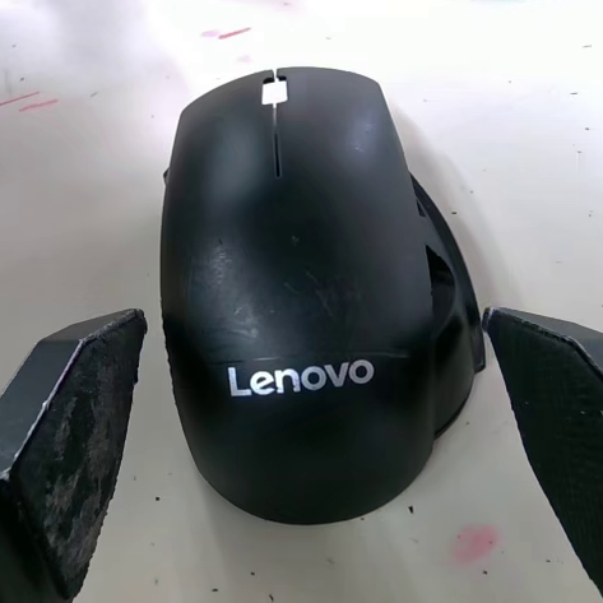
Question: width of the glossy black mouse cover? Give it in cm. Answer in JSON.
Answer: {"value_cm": 7.0}

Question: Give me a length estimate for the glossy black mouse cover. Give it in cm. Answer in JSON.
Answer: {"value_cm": 10.8}

